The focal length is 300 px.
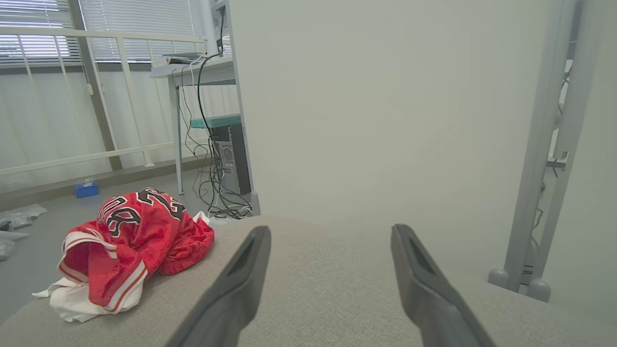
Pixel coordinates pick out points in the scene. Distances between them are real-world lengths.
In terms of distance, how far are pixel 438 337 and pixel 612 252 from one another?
0.630m

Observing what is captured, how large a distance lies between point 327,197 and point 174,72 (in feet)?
3.302

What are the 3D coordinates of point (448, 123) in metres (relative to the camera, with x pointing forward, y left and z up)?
(0.620, -0.295, 0.105)

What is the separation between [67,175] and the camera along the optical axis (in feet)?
6.575

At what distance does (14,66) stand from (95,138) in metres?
0.563

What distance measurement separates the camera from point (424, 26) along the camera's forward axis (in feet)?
2.016

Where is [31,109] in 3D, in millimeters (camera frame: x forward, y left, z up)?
(1818, 1666, 386)

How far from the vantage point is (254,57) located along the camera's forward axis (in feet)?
3.453

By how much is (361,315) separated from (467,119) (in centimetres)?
46.0

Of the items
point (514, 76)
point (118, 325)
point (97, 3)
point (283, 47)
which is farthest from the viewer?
point (97, 3)

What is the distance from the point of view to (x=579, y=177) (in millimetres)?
477

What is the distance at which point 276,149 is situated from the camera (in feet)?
3.570

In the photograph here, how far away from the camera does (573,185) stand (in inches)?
19.11

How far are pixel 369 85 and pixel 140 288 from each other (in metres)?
0.630

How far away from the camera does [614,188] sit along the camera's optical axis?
443mm

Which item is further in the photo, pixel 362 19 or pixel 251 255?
pixel 362 19

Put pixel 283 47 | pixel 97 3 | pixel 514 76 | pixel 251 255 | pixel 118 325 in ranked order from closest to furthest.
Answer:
pixel 251 255 → pixel 118 325 → pixel 514 76 → pixel 283 47 → pixel 97 3

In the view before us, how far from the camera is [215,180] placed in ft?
6.356

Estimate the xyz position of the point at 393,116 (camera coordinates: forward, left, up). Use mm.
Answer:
(713, -201, 135)

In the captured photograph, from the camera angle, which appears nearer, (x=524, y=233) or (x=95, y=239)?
(x=95, y=239)

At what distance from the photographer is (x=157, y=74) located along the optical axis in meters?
1.563

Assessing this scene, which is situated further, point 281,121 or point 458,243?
point 281,121

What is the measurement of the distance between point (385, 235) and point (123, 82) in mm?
2113
